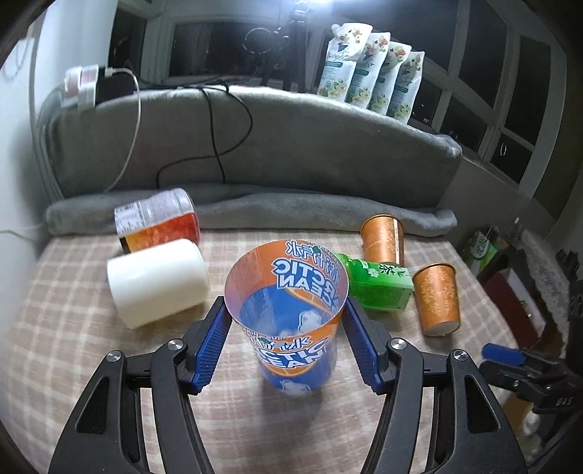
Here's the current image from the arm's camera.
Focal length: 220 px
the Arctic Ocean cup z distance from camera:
15.3 cm
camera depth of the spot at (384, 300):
23.1 cm
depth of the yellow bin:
No yellow bin in this image
